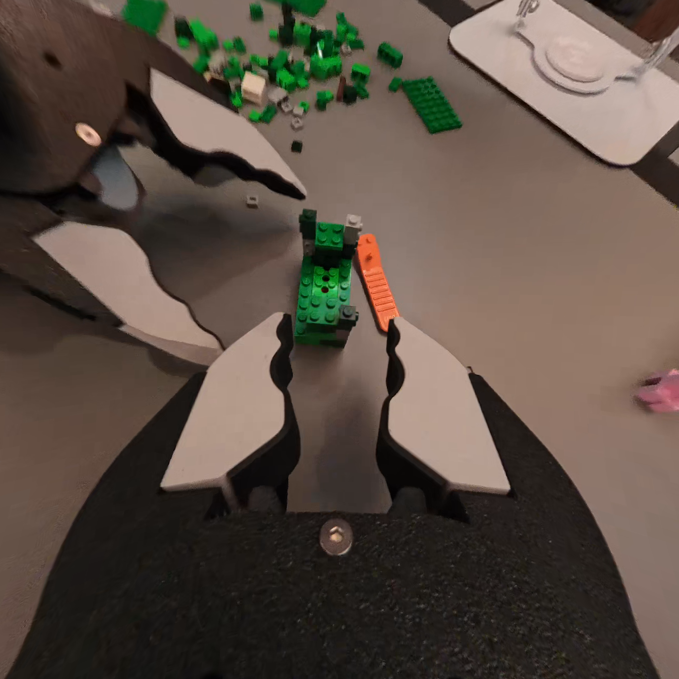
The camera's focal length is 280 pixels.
[INFO] camera depth of pixel (315, 499) (metres): 0.159
[INFO] sensor-to-pixel (209, 282) distance (metres): 0.192
[INFO] pixel (152, 183) camera range (metres): 0.211
